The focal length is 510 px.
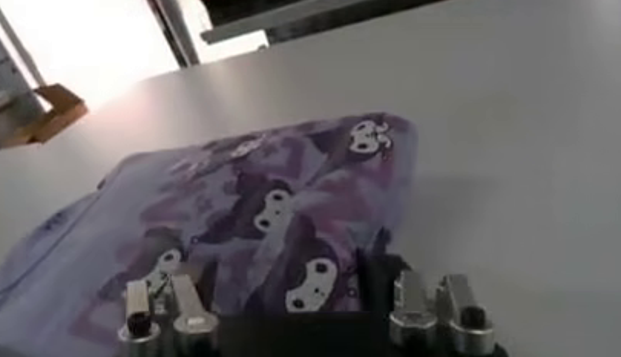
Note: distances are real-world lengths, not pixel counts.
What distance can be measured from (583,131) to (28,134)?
2.95 meters

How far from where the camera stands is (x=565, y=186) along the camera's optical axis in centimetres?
25.6

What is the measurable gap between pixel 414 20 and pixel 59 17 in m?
2.50

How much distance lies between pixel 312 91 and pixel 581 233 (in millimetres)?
304

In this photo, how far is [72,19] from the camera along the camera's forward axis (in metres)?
2.47

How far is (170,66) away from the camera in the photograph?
7.832 feet

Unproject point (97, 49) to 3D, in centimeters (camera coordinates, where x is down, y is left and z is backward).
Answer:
(-66.5, 110.5, -253.4)

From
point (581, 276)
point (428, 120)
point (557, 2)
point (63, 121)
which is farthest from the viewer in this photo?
point (63, 121)

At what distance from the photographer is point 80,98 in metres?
2.73

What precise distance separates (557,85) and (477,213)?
0.420 feet

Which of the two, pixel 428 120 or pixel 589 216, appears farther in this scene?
pixel 428 120

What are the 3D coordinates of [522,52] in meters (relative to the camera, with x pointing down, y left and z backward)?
(-0.095, -0.158, -0.388)

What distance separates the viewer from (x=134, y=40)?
2.39m

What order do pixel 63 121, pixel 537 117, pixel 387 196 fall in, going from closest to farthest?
pixel 387 196 < pixel 537 117 < pixel 63 121

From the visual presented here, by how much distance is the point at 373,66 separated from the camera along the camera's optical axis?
48.1 centimetres

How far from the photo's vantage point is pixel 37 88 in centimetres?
284.4

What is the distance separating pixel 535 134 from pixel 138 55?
2416 millimetres

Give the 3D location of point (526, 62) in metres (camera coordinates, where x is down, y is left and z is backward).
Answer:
(-0.084, -0.155, -0.373)

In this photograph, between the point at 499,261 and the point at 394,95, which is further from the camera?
the point at 394,95

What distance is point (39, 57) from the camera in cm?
277.0

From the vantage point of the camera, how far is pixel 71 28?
2.52 metres

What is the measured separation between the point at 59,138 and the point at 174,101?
0.21 meters
